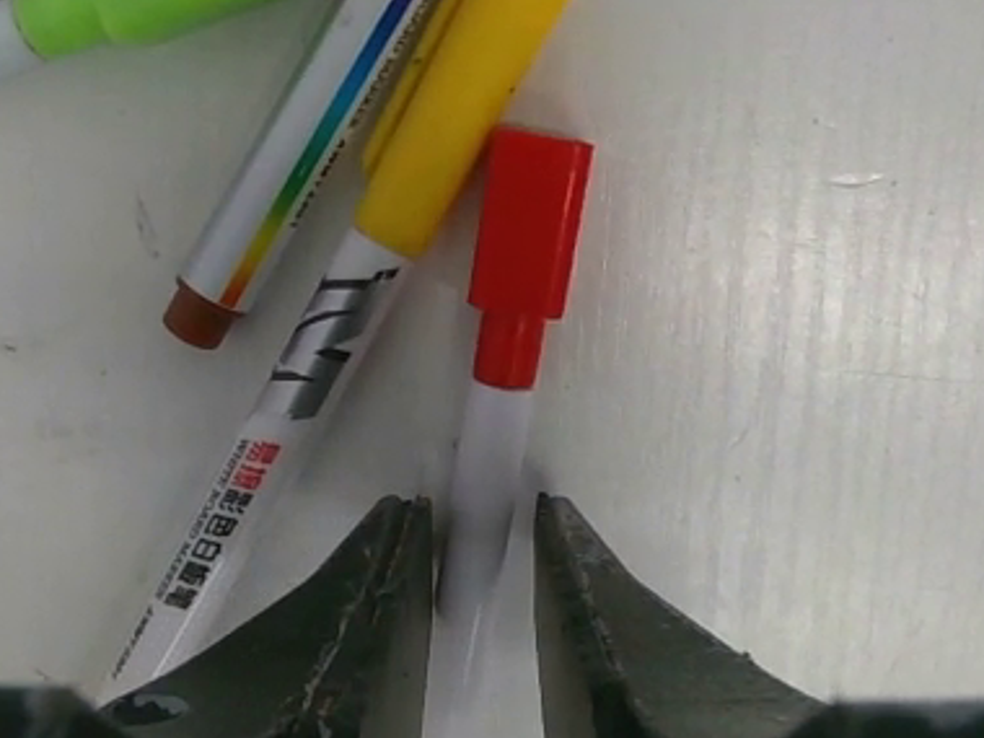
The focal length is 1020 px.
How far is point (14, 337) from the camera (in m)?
0.15
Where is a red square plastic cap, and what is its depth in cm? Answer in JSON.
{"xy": [539, 172], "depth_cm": 12.9}
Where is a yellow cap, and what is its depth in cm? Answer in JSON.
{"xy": [493, 22], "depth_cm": 12.6}
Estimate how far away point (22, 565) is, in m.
0.16
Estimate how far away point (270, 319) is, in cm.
14.6
